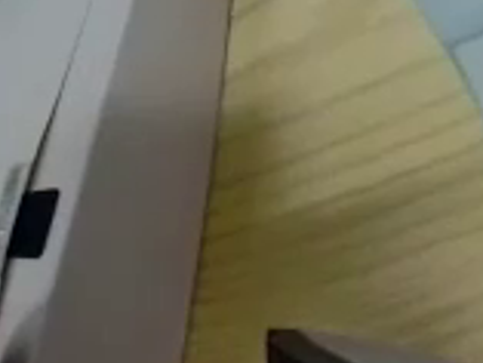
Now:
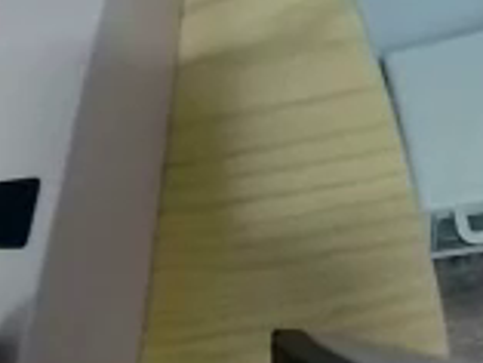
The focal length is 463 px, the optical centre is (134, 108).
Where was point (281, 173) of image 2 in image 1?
[343, 171]
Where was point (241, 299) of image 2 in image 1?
[329, 316]
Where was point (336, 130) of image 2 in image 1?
[406, 110]
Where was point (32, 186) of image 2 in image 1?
[50, 197]
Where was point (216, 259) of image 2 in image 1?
[296, 275]
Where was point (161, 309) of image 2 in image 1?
[241, 339]
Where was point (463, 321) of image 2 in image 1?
out of view
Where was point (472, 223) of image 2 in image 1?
out of view
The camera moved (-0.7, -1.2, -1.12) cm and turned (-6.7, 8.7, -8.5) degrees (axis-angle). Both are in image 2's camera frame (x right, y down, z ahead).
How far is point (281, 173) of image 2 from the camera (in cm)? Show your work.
Match in image 1: (343, 171)
Lens distortion: too large to triangulate
Depth ≈ 15.4 cm
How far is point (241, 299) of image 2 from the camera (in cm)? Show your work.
Match in image 1: (329, 316)
Lens distortion: too large to triangulate
Depth ≈ 13.8 cm
